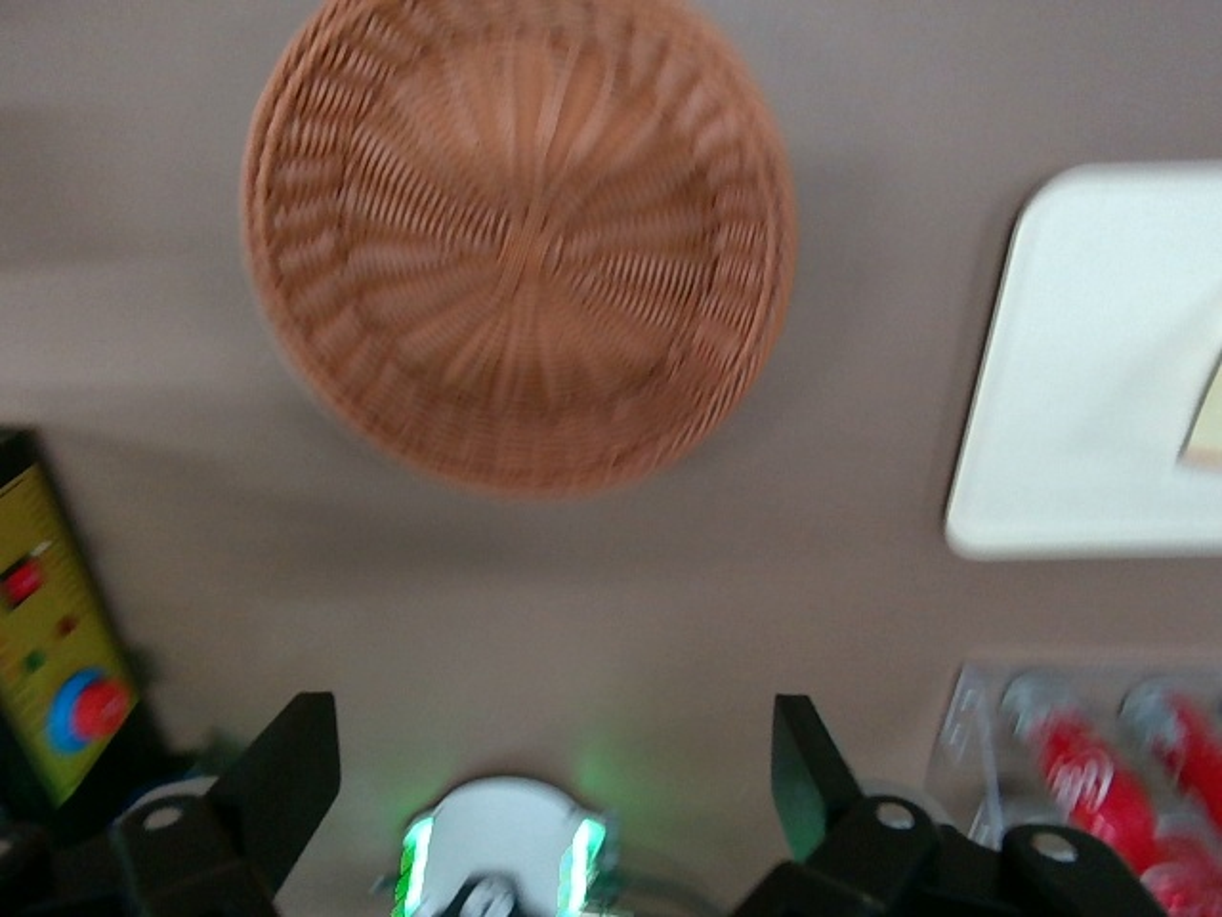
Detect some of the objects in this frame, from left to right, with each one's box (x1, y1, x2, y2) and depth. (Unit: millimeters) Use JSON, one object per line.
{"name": "yellow control box", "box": [0, 464, 137, 806], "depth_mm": 528}
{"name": "brown wicker basket", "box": [244, 0, 796, 495], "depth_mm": 433}
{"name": "clear plastic container", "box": [926, 663, 1222, 858], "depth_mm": 639}
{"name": "white cutting board", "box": [947, 162, 1222, 560], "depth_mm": 478}
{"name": "red bottle", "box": [1002, 674, 1163, 875], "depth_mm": 528}
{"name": "red bottle", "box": [1121, 684, 1222, 831], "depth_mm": 585}

